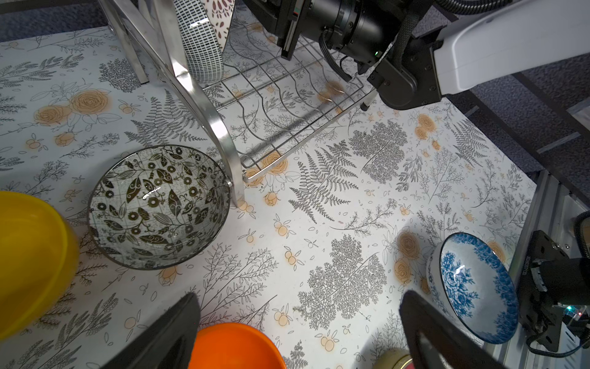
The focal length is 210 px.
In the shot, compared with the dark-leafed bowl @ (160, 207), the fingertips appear lower.
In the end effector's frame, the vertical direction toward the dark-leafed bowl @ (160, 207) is down.
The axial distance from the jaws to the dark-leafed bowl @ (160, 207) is 14.1 cm.
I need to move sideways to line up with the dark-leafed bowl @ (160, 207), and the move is 16.1 cm to the left.
